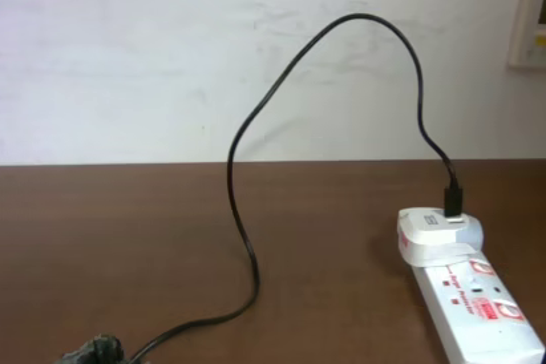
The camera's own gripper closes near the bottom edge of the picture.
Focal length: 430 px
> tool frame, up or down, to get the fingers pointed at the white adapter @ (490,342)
down
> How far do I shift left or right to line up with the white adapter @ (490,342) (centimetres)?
10.6 to the right
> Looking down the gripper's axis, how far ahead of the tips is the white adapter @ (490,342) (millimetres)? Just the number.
159
